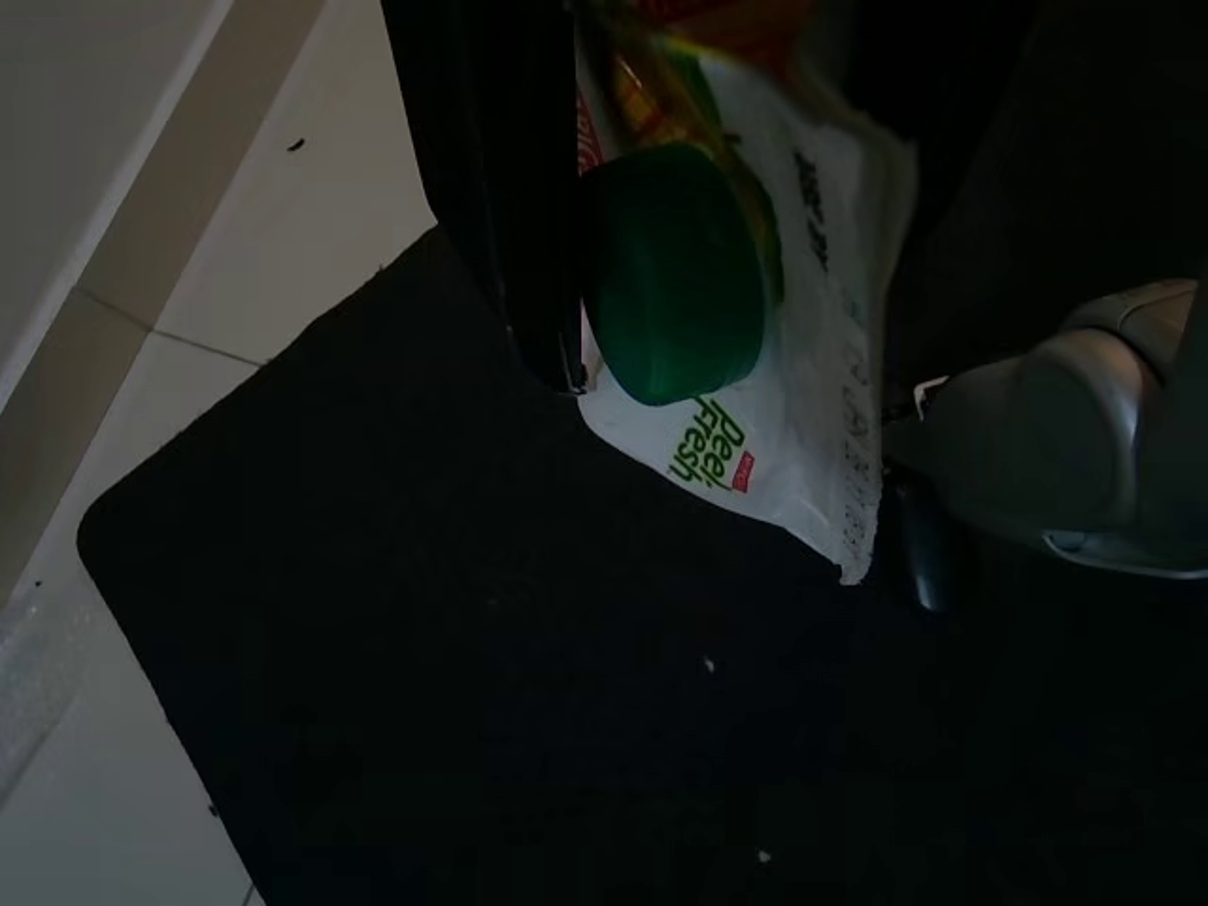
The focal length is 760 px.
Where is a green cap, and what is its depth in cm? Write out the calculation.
Location: (672, 274)
Edges: (635, 153), (703, 390)
Size in pixels = sqrt((703 - 635)^2 + (390 - 153)^2) = 247 px
Physical size ≈ 2.5 cm
Depth = focal length * physical size / size in pixels = 760 * 2.5 / 247 = 7.7 cm
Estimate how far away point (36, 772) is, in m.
0.661
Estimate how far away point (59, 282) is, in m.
0.736
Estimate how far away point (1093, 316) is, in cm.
27.4
